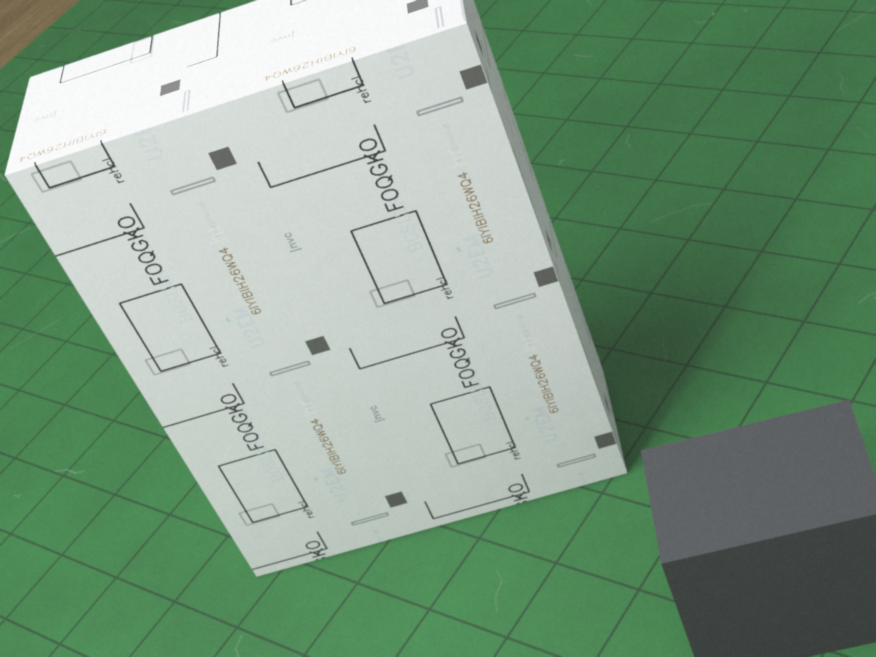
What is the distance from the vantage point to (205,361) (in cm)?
54.2

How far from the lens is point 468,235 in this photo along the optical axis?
514 millimetres

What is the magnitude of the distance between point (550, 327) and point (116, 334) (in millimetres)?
152

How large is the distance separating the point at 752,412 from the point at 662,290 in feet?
0.289

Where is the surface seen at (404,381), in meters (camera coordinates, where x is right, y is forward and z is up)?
(-0.012, 0.554, -0.019)

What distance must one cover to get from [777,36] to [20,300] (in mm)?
422

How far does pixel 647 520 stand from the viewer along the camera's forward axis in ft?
1.881

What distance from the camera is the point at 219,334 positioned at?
0.534 meters

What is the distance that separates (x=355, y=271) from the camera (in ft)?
1.708

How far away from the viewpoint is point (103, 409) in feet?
2.396

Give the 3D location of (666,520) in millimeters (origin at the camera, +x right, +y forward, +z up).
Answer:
(73, 487, -61)

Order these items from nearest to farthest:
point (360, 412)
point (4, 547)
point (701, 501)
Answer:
point (701, 501) < point (360, 412) < point (4, 547)

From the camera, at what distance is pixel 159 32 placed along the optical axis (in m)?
1.012

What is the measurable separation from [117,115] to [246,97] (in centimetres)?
4.6

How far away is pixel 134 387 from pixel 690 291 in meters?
0.270

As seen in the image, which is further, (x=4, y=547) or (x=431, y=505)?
(x=4, y=547)

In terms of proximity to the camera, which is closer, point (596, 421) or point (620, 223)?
point (596, 421)

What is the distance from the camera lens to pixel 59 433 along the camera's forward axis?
727 mm

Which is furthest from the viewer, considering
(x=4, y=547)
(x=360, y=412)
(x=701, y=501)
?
(x=4, y=547)

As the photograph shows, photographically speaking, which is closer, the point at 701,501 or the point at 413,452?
the point at 701,501

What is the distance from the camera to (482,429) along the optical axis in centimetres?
57.2

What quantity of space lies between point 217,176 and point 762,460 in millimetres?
198

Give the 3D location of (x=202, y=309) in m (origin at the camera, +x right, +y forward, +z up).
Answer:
(-0.081, 0.527, 0.006)
